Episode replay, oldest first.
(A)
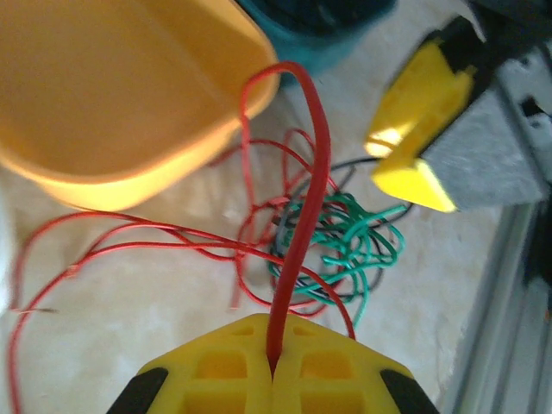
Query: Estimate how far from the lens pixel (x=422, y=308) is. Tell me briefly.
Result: Its depth is about 25.4 centimetres.
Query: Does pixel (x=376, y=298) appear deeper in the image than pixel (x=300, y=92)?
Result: no
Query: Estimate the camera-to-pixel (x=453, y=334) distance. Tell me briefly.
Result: 25.4 centimetres, roughly.
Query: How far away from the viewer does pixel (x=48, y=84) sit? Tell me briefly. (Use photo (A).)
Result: Close to 22.1 centimetres.
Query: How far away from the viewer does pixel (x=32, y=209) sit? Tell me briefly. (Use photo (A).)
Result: 19.2 centimetres.
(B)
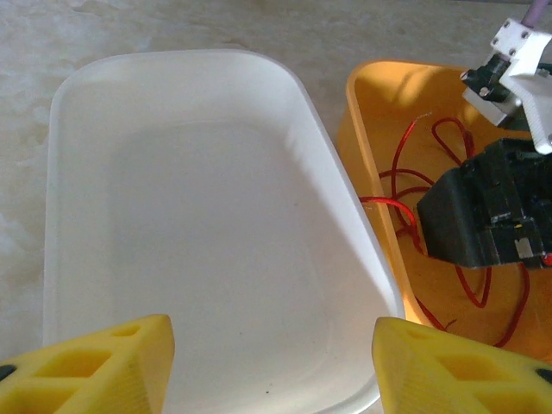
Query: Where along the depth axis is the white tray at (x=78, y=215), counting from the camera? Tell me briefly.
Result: Close to 18.1 centimetres.
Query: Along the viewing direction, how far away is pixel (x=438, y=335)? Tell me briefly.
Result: About 7.8 centimetres from the camera.
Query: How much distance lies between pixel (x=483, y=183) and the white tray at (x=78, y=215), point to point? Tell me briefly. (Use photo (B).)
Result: Around 22.2 centimetres.
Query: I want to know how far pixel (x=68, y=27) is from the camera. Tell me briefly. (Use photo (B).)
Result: Roughly 33.6 centimetres.
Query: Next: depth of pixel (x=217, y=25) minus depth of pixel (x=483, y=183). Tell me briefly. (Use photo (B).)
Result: 19.2 centimetres more distance.
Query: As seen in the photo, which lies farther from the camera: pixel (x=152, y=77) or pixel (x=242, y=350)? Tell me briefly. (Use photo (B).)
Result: Pixel (x=152, y=77), it's more distant.
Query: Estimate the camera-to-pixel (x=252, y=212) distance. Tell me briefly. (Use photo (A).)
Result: 23.6 centimetres from the camera.
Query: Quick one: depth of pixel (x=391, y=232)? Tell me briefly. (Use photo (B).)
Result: It's 19.3 centimetres away.
